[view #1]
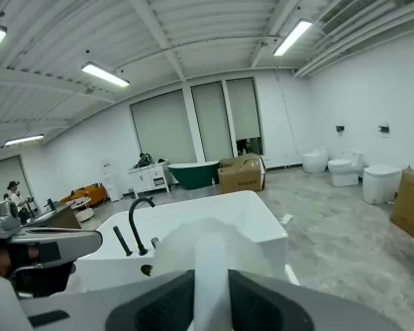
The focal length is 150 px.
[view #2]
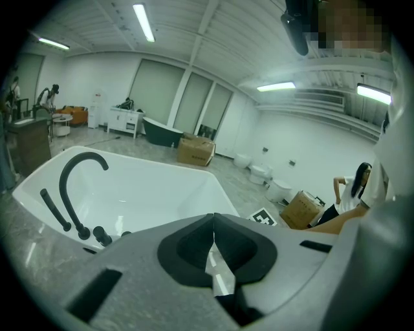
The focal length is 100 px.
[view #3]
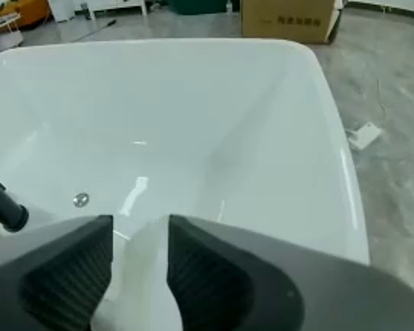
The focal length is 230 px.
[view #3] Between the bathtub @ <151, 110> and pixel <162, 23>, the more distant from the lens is pixel <162, 23>.
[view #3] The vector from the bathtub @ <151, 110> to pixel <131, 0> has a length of two hundred seventy-three centimetres.
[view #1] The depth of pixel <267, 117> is three hundred eighty-three centimetres.
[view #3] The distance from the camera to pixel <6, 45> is two hundred thirty-four centimetres.
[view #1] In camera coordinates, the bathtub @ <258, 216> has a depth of one hundred three centimetres.
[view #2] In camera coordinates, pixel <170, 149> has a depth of two hundred seventy-one centimetres.
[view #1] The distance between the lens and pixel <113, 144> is four hundred nineteen centimetres.
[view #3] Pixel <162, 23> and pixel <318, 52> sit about one hundred seventy-four centimetres from each other.
